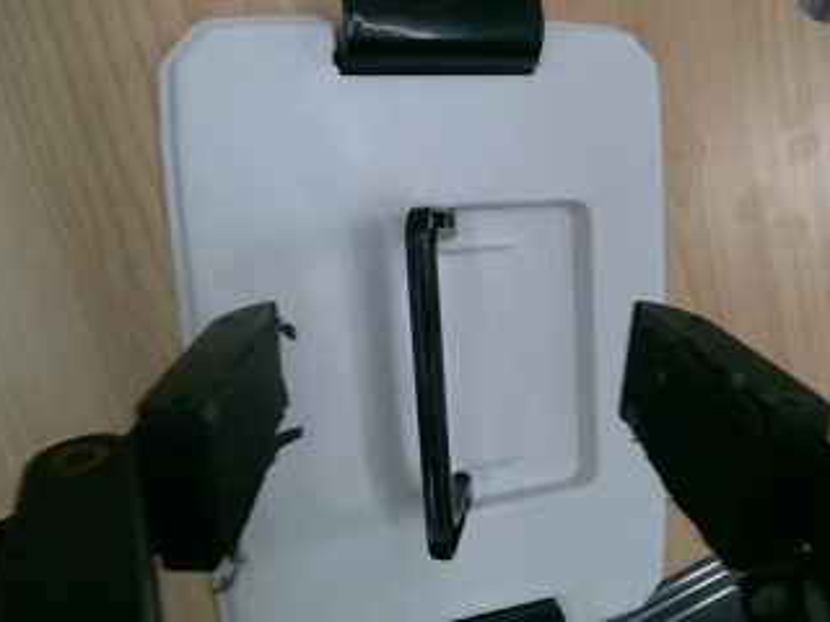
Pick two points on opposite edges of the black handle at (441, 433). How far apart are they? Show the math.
Physical size ≈ 10.3 cm
Edge pixels: (429, 207), (449, 557)
Apparent size = √((449 - 429)² + (557 - 207)²) = 351 px
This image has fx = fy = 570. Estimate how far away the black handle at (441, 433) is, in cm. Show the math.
Distance = focal length · physical size / apparent size = 570 · 10.3 / 351 = 16.7 cm
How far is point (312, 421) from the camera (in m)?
0.191
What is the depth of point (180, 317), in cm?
18.8
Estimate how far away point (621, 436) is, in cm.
22.3
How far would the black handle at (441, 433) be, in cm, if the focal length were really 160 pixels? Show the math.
Distance = focal length · physical size / apparent size = 160 · 10.3 / 351 = 4.7 cm
